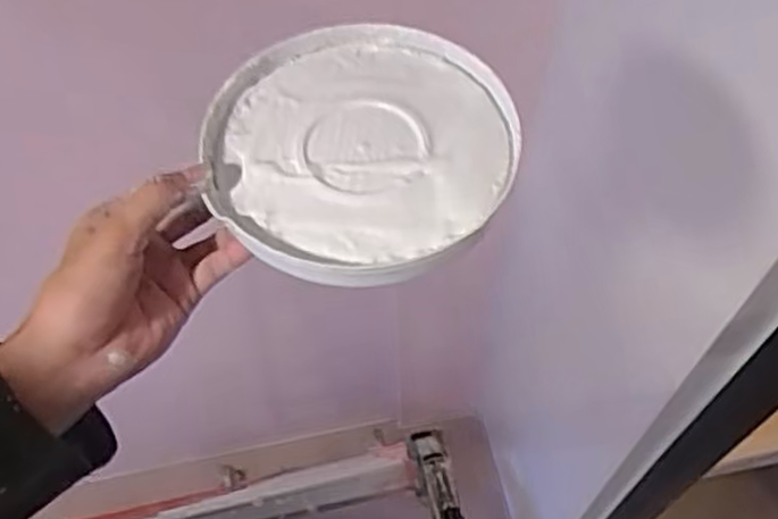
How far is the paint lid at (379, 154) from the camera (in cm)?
44.9
